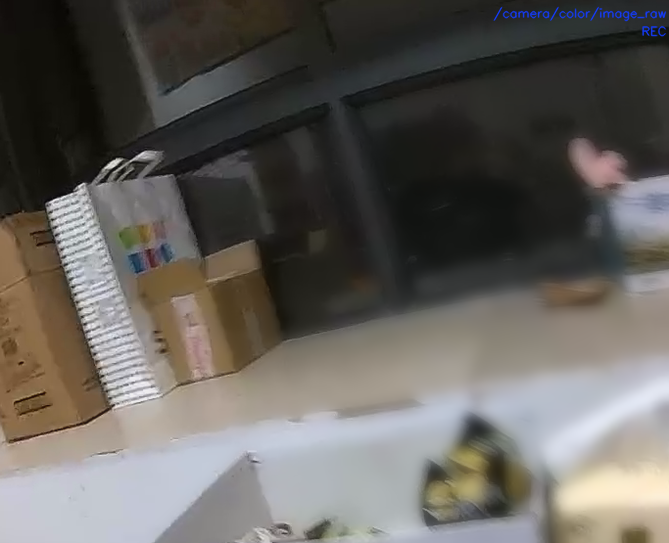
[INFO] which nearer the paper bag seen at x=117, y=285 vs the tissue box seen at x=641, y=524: The tissue box.
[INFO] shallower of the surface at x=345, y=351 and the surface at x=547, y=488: The surface at x=547, y=488.
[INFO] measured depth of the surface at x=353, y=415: 23.5 inches.
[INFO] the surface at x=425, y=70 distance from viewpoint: 41.0 inches.
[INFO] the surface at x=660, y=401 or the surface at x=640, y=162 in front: The surface at x=660, y=401.
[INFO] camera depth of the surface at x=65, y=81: 55.9 inches.
